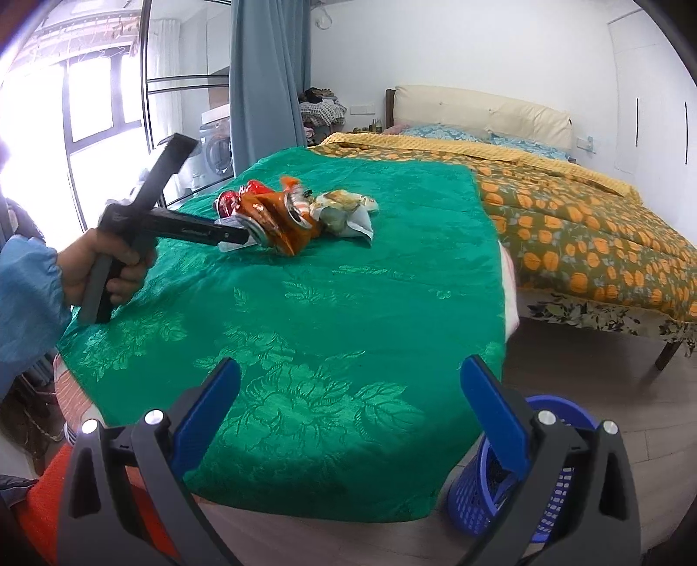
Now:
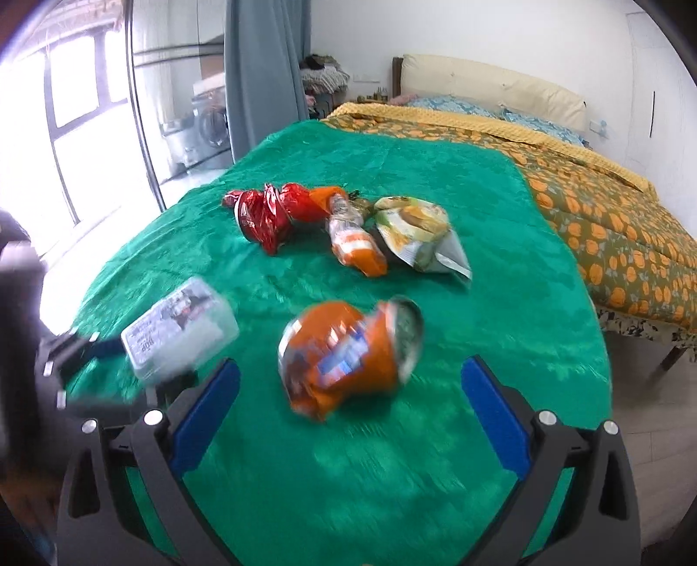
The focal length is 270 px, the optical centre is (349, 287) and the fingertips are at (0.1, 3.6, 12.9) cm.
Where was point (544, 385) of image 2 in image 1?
[417, 299]
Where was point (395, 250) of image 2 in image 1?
[312, 214]
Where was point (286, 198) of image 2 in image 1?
[250, 192]
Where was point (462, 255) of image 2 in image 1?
[368, 222]
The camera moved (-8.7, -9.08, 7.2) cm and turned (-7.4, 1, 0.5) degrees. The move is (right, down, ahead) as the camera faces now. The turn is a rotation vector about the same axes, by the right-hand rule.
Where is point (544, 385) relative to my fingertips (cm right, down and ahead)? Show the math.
In image 1: (417, 299)
Lens distortion: too large to triangulate
Estimated depth ≈ 14.9 cm
Right of the camera ≈ 14.4 cm
Down from the camera ≈ 7.2 cm
Offset = (right, down, depth) − fingertips = (14.4, 7.2, 14.9) − (0.1, 3.6, 12.9) = (14.3, 3.6, 2.0) cm
Between the fingers? no
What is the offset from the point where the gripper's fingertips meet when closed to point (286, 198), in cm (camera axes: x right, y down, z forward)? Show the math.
In image 1: (250, 192)
Lens distortion: too large to triangulate
Estimated depth ≈ 25.7 cm
Right of the camera ≈ -6.3 cm
Down from the camera ≈ -9.1 cm
Offset = (right, down, depth) − fingertips = (-6.3, -9.1, 25.7) − (0.1, 3.6, 12.9) = (-6.4, -12.7, 12.8) cm
Between the fingers? no
